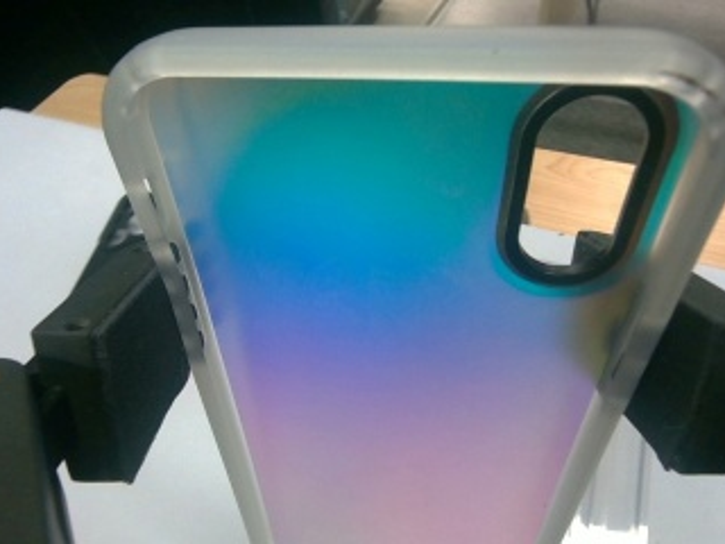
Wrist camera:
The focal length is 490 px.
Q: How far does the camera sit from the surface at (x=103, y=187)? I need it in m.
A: 0.433
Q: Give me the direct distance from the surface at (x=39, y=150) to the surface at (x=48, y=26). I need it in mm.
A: 966
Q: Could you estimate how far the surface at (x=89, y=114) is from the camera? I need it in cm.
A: 54.2
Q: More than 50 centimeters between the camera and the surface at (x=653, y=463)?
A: No
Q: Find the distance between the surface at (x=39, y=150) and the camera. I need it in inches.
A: 19.0
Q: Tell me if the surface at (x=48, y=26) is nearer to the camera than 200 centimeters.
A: Yes
